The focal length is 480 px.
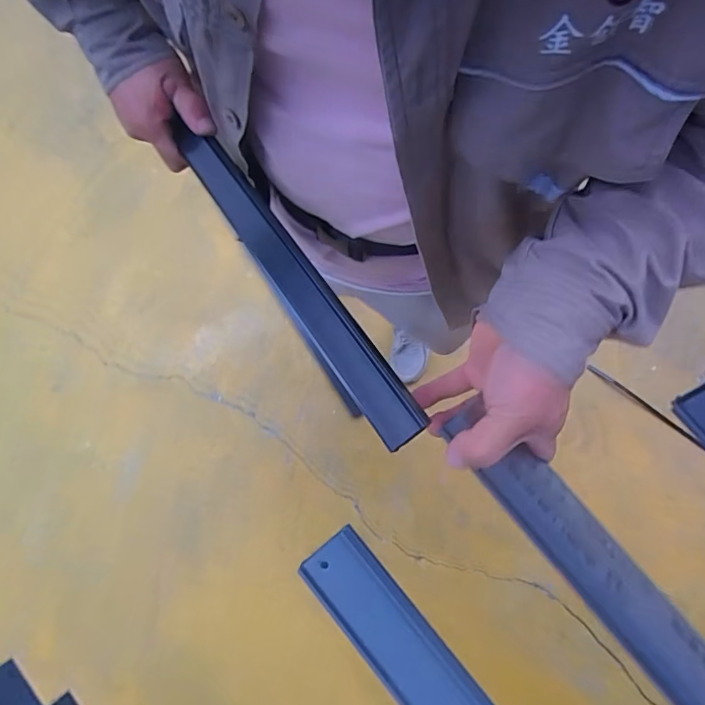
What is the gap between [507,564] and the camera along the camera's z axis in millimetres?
1359

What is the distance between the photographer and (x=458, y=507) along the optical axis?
4.541 feet

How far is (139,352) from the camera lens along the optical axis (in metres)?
1.504

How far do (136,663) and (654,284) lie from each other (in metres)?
1.539

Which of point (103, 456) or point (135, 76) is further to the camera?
point (103, 456)

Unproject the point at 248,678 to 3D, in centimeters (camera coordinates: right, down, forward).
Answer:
(-27.5, 86.3, 127.7)

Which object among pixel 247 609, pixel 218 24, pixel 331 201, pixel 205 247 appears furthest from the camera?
pixel 205 247

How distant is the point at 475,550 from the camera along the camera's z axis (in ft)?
4.465

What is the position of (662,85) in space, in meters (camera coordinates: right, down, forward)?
(0.148, -0.128, 0.230)

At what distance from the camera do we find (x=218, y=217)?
4.957 ft

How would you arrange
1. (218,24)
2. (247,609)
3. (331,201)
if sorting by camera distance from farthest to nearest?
(247,609) > (331,201) > (218,24)

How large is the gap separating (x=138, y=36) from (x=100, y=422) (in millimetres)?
1322

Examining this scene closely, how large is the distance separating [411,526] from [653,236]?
1210 millimetres

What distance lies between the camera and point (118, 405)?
4.799ft

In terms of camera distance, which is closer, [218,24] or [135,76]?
[218,24]

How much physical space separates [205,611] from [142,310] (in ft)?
3.003

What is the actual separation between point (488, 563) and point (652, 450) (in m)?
0.606

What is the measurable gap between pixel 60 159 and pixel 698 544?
2301mm

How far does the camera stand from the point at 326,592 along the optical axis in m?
0.356

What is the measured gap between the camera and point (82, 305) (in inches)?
59.85

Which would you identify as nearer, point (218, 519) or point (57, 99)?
point (218, 519)

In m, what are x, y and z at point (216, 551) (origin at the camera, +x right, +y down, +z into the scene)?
(-0.399, 0.585, 1.417)

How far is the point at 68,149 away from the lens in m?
1.627
